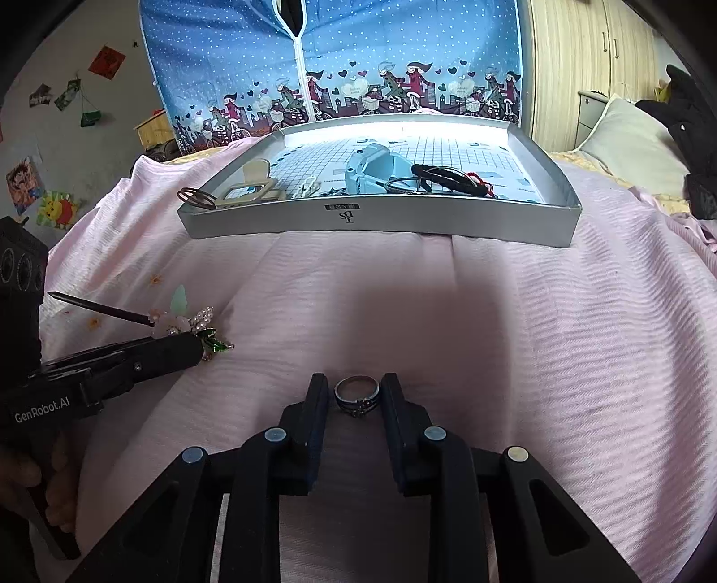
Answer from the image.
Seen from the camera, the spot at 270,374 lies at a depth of 12 cm.
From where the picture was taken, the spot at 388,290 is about 15 cm away.
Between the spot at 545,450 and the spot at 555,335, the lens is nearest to the spot at 545,450.
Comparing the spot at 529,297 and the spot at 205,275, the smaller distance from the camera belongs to the spot at 529,297.
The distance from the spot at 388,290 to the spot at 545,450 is 11 cm.
